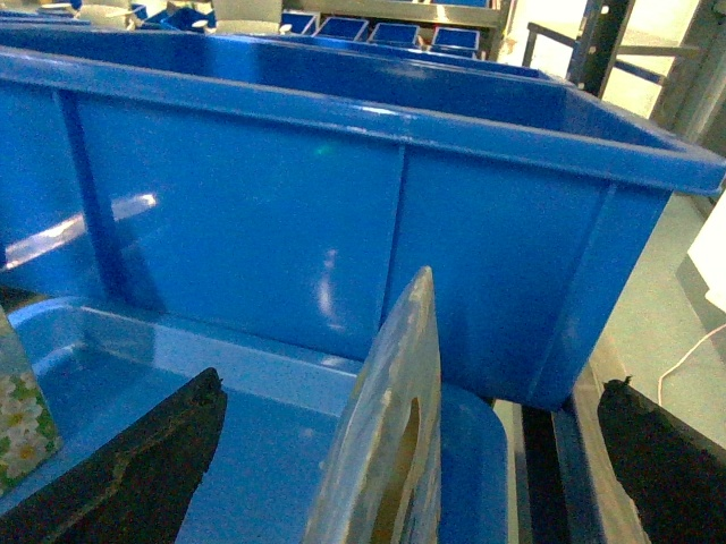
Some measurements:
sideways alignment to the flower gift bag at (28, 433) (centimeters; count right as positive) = -17.9
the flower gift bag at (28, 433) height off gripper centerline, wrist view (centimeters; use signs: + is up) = -10.7
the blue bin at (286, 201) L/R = left
